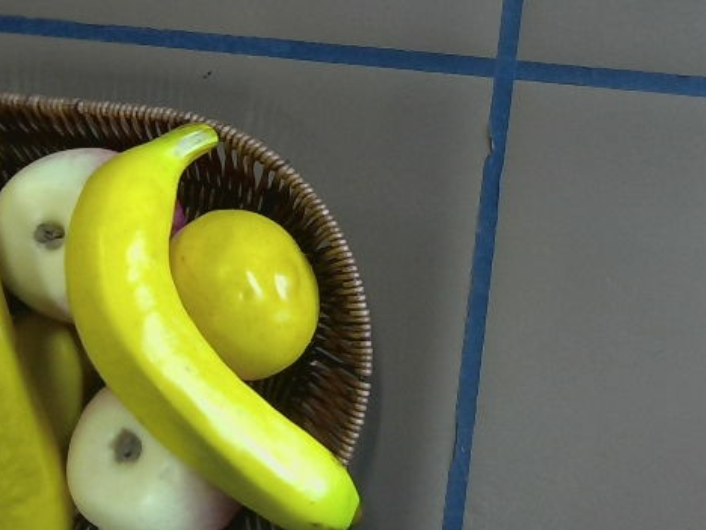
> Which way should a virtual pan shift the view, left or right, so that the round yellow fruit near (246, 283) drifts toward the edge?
right
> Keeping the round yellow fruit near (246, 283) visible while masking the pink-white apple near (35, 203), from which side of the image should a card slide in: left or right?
left
